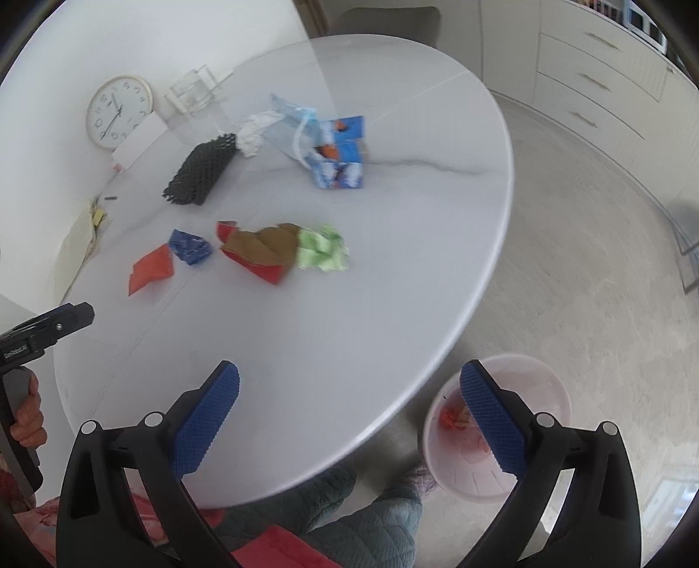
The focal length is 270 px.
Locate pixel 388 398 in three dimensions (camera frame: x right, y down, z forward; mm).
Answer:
(28, 79, 181)

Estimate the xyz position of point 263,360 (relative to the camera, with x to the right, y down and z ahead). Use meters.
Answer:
(-0.072, 0.061, 0.215)

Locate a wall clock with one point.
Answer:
[117, 111]

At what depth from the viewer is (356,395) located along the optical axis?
0.19 meters

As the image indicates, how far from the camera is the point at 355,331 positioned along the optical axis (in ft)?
0.68

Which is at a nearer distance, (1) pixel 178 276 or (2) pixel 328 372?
(2) pixel 328 372

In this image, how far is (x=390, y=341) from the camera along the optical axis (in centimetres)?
19.6

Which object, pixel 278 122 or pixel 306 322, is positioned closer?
pixel 306 322

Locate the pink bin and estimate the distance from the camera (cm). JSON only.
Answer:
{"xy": [457, 466], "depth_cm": 40.0}

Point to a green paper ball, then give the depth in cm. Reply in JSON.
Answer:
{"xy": [323, 249], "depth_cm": 21.6}

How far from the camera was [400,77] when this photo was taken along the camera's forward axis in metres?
0.34

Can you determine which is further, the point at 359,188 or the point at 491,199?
the point at 359,188

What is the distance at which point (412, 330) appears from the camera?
19.5 centimetres

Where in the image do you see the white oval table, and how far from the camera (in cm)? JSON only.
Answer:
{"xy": [349, 328], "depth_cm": 20.8}

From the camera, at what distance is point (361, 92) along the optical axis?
34.6 centimetres

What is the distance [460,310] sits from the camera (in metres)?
0.19

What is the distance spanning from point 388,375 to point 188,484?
237mm

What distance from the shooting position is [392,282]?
0.21 meters

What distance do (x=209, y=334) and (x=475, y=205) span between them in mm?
285

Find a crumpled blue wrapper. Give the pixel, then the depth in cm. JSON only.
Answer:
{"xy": [189, 246], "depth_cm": 26.9}

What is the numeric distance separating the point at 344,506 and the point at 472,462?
0.59 metres

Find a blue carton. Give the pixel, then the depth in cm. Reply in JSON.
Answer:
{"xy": [341, 157], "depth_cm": 23.8}

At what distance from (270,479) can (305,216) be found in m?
0.25
